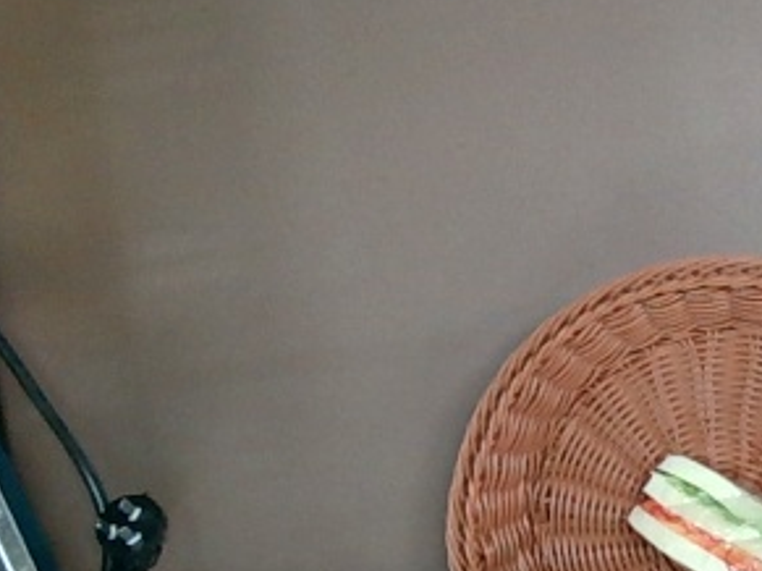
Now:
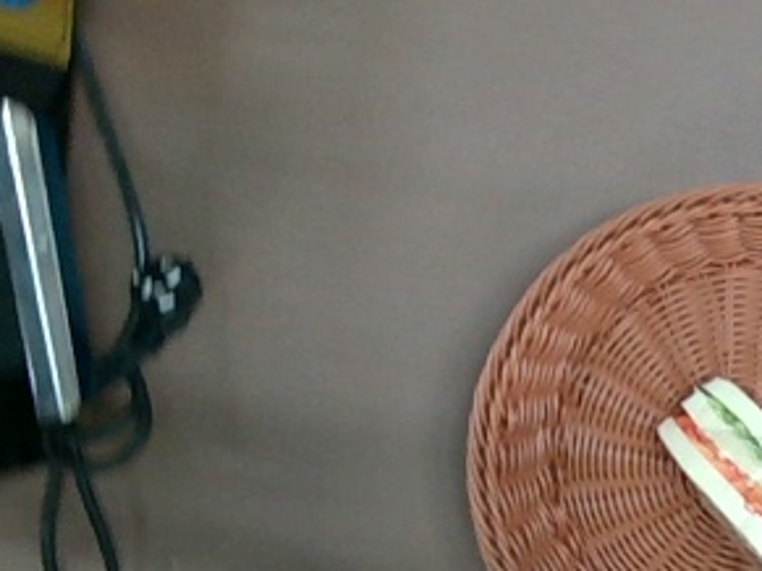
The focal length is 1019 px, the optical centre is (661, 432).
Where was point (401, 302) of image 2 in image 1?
[355, 472]
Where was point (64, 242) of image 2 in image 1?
[22, 512]
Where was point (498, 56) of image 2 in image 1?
[380, 221]
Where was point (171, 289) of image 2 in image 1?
[135, 524]
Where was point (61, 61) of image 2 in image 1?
out of view
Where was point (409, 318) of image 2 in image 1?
[367, 485]
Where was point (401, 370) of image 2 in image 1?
[374, 536]
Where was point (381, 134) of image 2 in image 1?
[292, 324]
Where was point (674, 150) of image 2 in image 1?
[566, 258]
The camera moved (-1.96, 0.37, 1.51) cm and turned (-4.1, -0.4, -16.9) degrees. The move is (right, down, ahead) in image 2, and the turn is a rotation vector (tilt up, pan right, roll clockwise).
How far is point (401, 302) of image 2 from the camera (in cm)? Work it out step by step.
Same point in image 1: (355, 472)
Lens distortion: small
Without the rotation = (355, 472) rotated by (4.1, 0.4, 16.9) degrees = (374, 310)
Disparity in x = 374 - 401 = -27 px
Pixels from centre = 374 - 661 = -287 px
Depth = (focal length · move right - pixels from centre · move ahead) / disparity = (1019 · (-1.96) - (-287) · 1.51) / (-27) = (-1997.24 - (-433.37)) / (-27) = -1563.87 / (-27) = 57.9 cm
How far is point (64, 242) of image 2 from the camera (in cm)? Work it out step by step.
Same point in image 1: (22, 512)
Lens distortion: small
Without the rotation = (22, 512) rotated by (4.1, 0.4, 16.9) degrees = (45, 252)
Disparity in x = 45 - 64 = -19 px
Pixels from centre = 45 - 661 = -616 px
Depth = (focal length · move right - pixels from centre · move ahead) / disparity = (1019 · (-1.96) - (-616) · 1.51) / (-19) = (-1997.24 - (-930.16)) / (-19) = -1067.08 / (-19) = 56.2 cm
